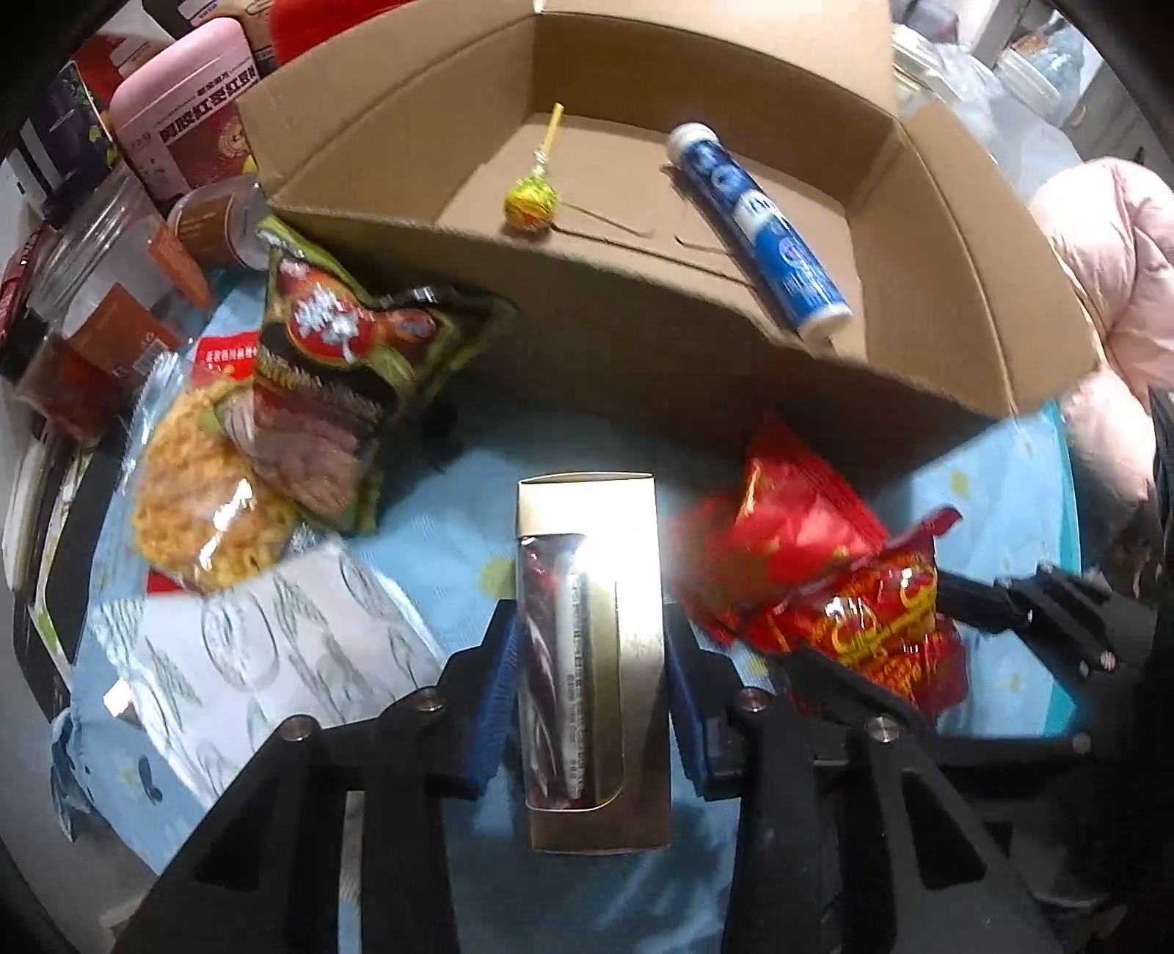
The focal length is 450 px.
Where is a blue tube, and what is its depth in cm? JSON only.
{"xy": [763, 235], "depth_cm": 17.3}
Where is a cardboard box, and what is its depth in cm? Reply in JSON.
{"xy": [646, 331], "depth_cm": 10.3}
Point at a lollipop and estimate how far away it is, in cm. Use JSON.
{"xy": [530, 204], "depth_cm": 17.1}
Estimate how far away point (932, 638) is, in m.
0.122
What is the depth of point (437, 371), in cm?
11.7
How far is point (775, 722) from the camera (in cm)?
6.9
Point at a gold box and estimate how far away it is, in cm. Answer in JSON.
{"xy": [592, 624], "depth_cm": 9.1}
